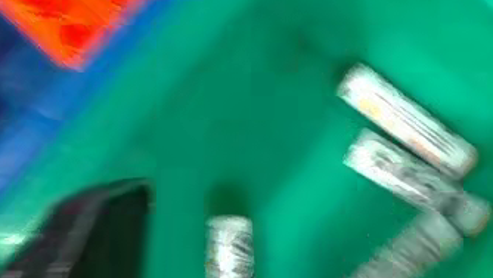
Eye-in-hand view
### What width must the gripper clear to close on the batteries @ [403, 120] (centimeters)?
1.5 cm

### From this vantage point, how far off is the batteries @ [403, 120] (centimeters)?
20.0 cm

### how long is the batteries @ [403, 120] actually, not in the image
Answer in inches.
2.2 in

